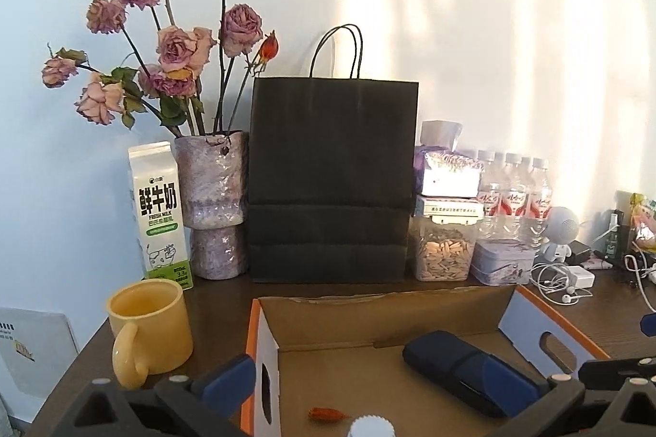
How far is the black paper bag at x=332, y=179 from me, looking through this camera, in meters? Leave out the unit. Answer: 0.533
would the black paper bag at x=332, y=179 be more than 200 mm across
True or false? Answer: True.
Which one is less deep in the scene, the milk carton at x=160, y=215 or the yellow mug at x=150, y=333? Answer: yellow mug
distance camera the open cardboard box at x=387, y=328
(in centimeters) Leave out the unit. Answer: 42.2
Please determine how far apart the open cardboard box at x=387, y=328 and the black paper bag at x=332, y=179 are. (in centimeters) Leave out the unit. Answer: 24.7
